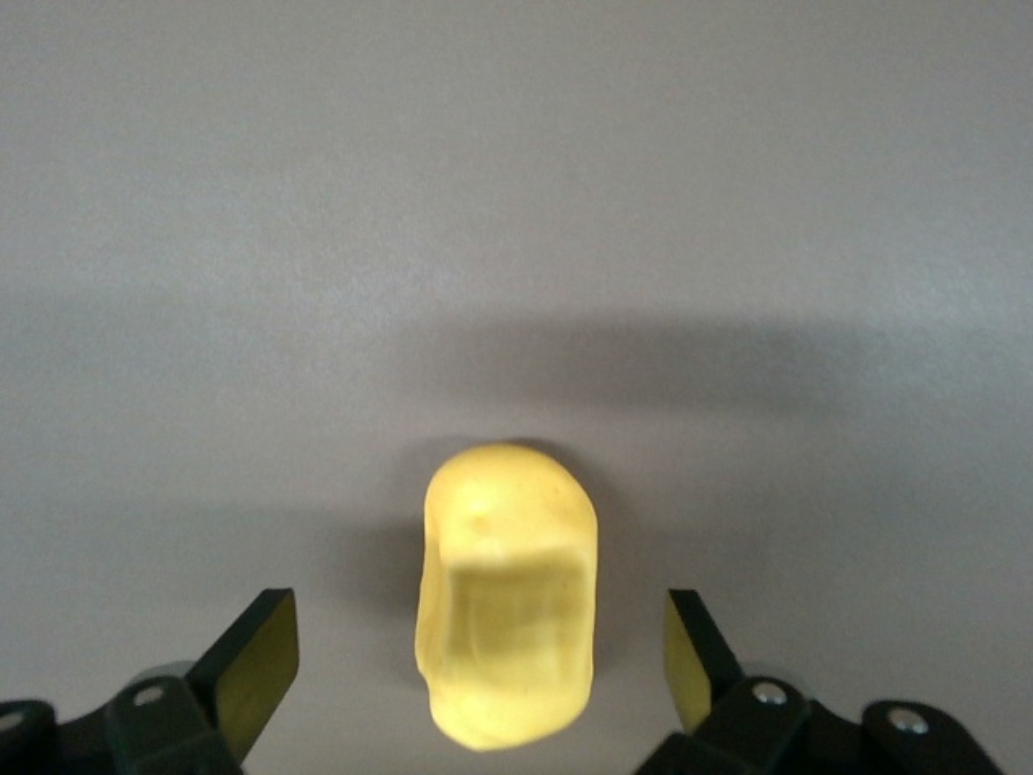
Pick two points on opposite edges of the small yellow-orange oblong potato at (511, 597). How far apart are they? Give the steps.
Physical span ~ 5.1 cm
Edges: (420, 594), (595, 601)
Span in pixels = sqrt((595 - 420)**2 + (601 - 594)**2) = 175 px
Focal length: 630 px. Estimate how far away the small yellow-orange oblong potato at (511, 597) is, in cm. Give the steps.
Depth = focal length * physical span / span in pixels = 630 * 5.1 / 175 = 18.4 cm
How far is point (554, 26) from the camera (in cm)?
19.7
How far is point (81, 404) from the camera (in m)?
0.210
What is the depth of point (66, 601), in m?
0.216
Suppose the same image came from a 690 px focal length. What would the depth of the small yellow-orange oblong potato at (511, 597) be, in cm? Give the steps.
Depth = focal length * physical span / span in pixels = 690 * 5.1 / 175 = 20.1 cm
